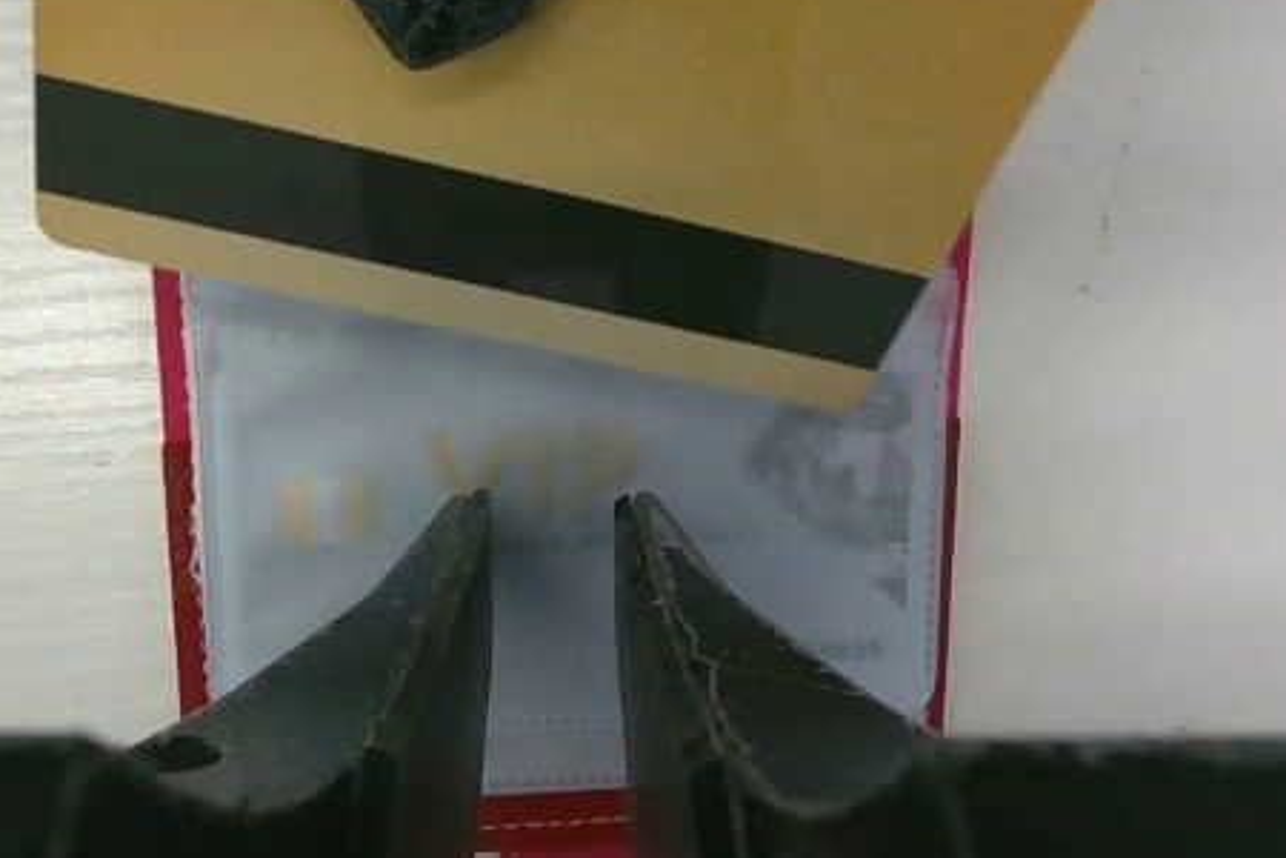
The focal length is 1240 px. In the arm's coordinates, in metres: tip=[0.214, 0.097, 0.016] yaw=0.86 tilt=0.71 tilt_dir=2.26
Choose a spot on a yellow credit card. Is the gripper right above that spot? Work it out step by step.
Yellow credit card: pixel (664, 193)
Going straight down, the gripper lands at: (546, 510)
Offset right in the picture ~ 0.007 m
Offset up in the picture ~ 0.040 m
Picture right, in the arm's axes = (cos(yaw), sin(yaw)) = (cos(0.86), sin(0.86)) = (0.652, 0.758)
Picture up, in the arm's axes = (-sin(yaw), cos(yaw)) = (-0.758, 0.652)
Move = offset right * picture right + offset up * picture up = 0.007 * (0.652, 0.758) + 0.040 * (-0.758, 0.652) = (-0.026, 0.031) m
Goal = tip + move = (0.214, 0.097) + (-0.026, 0.031) = (0.188, 0.128) m
Distance to move = sqrt((-0.026)**2 + 0.031**2) = 0.040 m
Lined up (within 0.02 m)? 0.040 >= 0.02, so no
